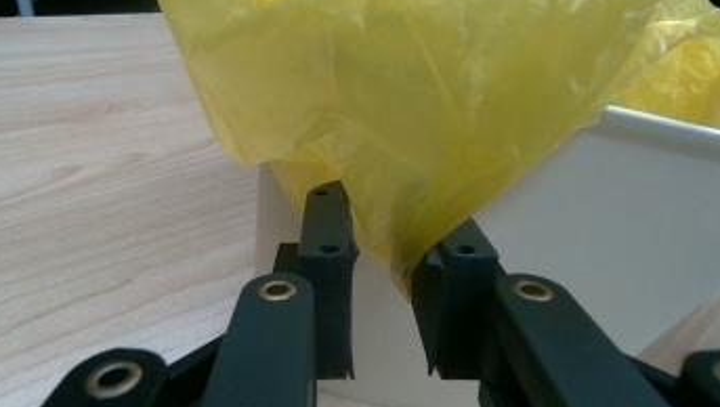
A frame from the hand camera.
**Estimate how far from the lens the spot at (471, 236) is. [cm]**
Maybe 8.4 cm.

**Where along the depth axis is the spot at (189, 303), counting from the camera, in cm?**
20.3 cm from the camera.

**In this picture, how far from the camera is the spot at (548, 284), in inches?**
Roughly 3.0 in.

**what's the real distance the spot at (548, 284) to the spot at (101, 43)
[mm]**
Looks like 420 mm.

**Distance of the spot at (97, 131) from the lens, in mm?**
Somewhere near 283 mm.

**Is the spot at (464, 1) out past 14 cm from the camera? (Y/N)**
N

